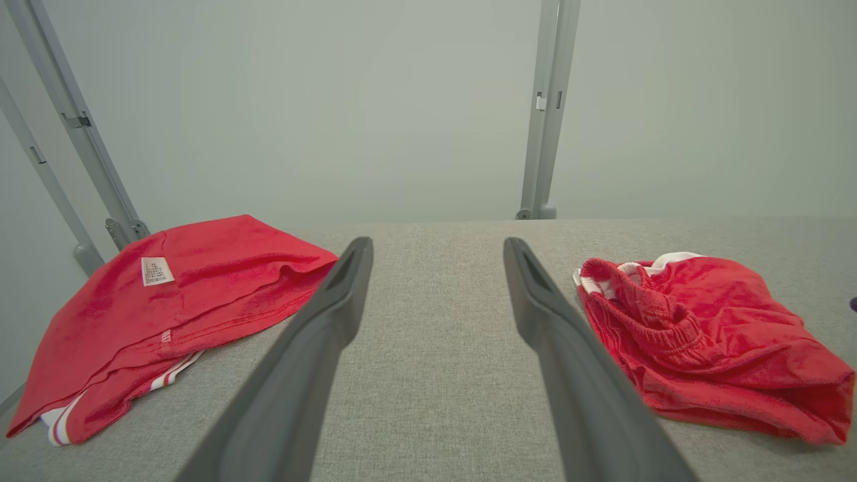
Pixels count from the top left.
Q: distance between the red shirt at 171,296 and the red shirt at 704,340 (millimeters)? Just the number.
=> 438
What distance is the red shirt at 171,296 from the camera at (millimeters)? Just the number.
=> 303
